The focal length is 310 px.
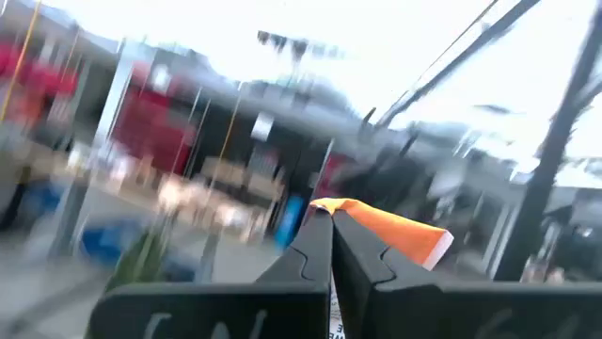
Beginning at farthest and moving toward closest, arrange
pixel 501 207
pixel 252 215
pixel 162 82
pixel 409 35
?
pixel 162 82
pixel 501 207
pixel 409 35
pixel 252 215

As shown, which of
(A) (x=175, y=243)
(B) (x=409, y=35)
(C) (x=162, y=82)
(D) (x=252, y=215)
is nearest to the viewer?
(D) (x=252, y=215)

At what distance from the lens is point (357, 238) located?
8.0 cm

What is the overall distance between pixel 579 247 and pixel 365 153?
3.257m

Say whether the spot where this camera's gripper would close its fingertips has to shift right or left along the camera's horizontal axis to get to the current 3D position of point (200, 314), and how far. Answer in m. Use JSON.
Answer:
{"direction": "left", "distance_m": 0.022}

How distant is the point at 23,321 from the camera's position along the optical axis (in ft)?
5.596

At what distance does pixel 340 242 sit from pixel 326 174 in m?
4.728

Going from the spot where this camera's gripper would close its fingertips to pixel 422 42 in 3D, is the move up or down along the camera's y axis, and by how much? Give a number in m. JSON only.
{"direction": "up", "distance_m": 1.589}

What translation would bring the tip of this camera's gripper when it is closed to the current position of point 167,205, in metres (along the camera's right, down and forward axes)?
(-0.910, 0.202, 1.905)

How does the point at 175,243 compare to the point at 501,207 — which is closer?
the point at 175,243

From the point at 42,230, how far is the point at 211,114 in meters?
2.840

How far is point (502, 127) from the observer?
4081 millimetres

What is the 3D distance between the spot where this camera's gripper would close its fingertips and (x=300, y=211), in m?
4.614

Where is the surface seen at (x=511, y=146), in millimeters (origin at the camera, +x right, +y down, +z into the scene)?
(2960, -369, 4299)

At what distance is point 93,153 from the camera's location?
250.2cm

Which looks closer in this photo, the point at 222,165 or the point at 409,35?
the point at 409,35

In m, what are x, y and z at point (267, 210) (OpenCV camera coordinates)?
(-0.555, 0.588, 4.719)

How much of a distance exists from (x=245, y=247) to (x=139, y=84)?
10.065 ft

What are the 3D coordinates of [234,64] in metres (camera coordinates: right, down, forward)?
(-1.070, -1.676, 4.724)

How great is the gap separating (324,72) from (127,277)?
14.407 feet

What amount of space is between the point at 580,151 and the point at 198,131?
17.245 ft

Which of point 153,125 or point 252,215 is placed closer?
point 252,215

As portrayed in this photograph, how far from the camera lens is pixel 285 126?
4951 millimetres

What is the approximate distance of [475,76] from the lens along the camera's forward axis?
3.651 m

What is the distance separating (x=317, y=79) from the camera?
4.576 metres

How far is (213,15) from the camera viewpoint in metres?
4.150

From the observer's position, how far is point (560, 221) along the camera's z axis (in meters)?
4.406
